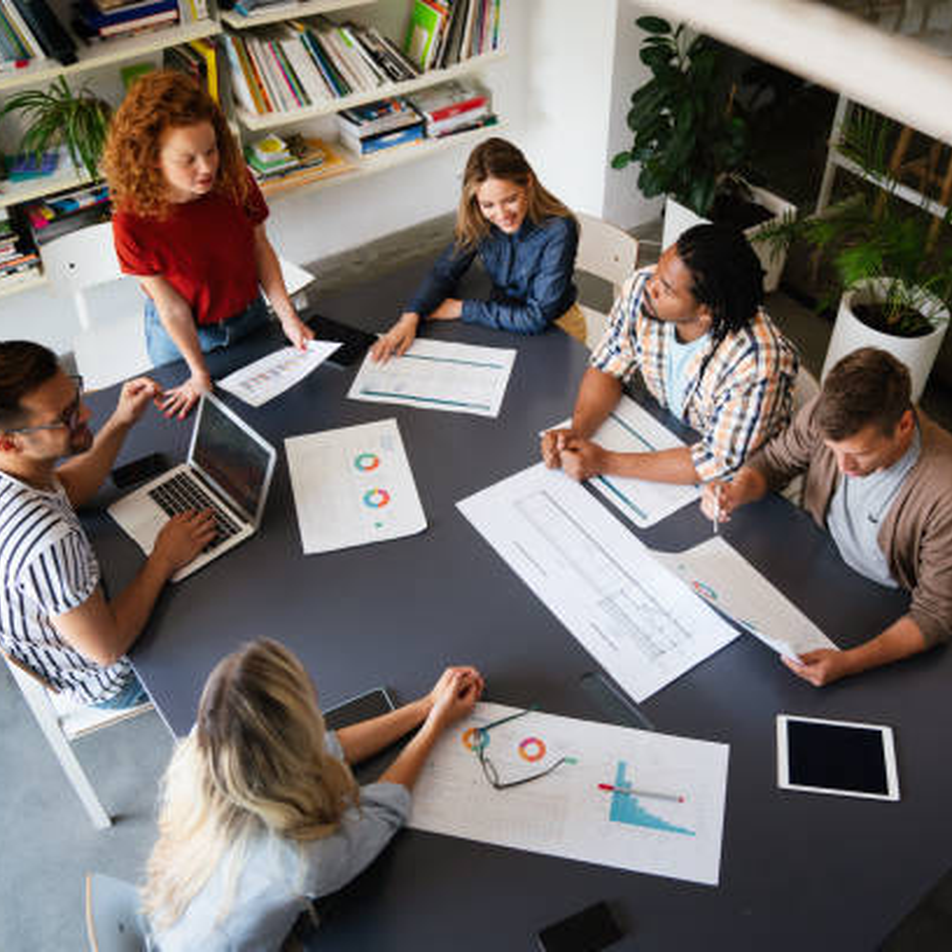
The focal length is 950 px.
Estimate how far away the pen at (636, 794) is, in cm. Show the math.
Edge pixels: (597, 786), (685, 800)
Actual size across the line of sight ≈ 15.6 cm
Size in pixels = √((685 − 597)² + (800 − 786)²) = 89 px
Depth = focal length × actual size / size in pixels = 950 × 15.6 / 89 = 166.5 cm
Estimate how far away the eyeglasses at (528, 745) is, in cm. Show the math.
Edge pixels: (491, 788), (572, 757)
Actual size across the line of sight ≈ 15.5 cm
Size in pixels = √((572 − 491)² + (788 − 757)²) = 87 px
Depth = focal length × actual size / size in pixels = 950 × 15.5 / 87 = 169.3 cm
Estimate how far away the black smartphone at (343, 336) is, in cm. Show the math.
Edge pixels: (306, 319), (373, 343)
Actual size across the line of sight ≈ 19.5 cm
Size in pixels = √((373 − 306)² + (343 − 319)²) = 71 px
Depth = focal length × actual size / size in pixels = 950 × 19.5 / 71 = 260.9 cm
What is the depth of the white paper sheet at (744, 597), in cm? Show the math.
Edge pixels: (654, 552), (834, 647)
Actual size across the line of sight ≈ 40.9 cm
Size in pixels = √((834 − 654)² + (647 − 552)²) = 204 px
Depth = focal length × actual size / size in pixels = 950 × 40.9 / 204 = 190.5 cm
